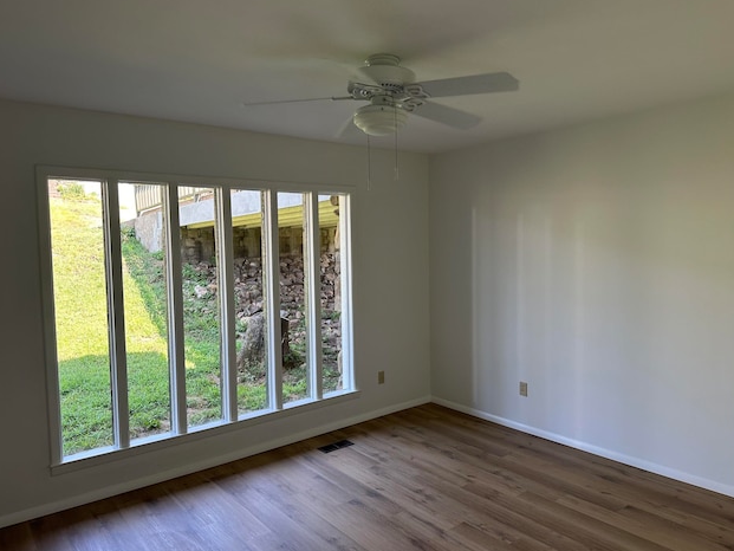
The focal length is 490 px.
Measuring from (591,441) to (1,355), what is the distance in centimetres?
380

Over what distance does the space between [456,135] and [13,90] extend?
9.07 ft

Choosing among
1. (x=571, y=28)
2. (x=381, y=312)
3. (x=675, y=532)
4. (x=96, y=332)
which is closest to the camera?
(x=571, y=28)

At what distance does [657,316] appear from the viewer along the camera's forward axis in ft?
10.3

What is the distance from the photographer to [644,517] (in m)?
2.68

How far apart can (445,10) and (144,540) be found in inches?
112

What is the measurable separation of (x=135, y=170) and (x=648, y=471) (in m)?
3.83

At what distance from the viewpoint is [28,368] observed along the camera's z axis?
2.77 meters

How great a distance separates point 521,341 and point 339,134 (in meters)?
2.16

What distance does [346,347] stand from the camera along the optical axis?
13.8ft

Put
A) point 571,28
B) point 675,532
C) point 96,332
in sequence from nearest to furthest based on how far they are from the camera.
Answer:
point 571,28
point 675,532
point 96,332

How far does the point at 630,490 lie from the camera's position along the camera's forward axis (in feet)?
9.78

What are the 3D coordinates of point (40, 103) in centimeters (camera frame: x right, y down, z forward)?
(-182, -96, 273)

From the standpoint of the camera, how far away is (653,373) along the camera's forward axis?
3.18 meters

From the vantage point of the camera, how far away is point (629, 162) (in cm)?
324

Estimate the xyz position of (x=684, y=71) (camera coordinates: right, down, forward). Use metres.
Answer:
(1.56, -1.00, 2.41)

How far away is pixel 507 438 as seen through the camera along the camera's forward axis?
12.6 ft

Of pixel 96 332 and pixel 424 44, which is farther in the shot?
pixel 96 332

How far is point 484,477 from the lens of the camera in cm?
319

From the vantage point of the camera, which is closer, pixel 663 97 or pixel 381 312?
pixel 663 97

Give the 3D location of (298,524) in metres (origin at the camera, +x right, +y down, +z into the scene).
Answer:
(-0.38, 1.36, 2.68)

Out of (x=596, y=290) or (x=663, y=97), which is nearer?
(x=663, y=97)

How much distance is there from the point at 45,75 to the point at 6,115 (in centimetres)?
61
